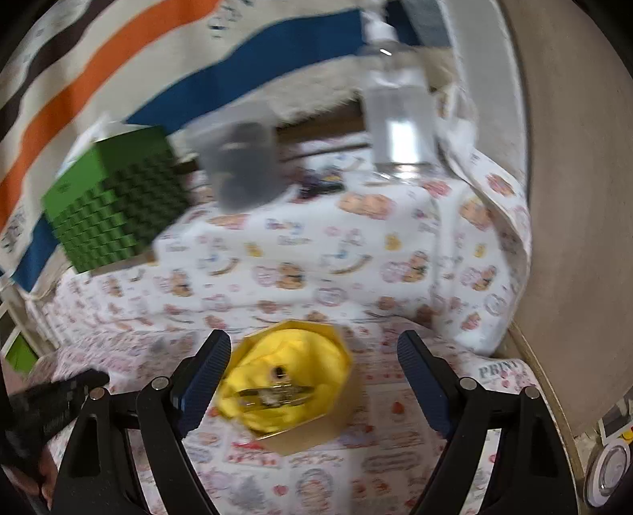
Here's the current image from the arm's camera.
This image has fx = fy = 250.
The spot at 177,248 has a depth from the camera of 9.3 in.
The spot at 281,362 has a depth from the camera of 8.6 in.
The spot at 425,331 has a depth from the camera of 9.5 in.
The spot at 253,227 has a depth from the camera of 8.7 in.
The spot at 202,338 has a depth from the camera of 11.2 in.
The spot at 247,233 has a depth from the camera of 8.8 in.
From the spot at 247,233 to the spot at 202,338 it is 6.4 in.
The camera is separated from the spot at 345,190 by 8.7 in.
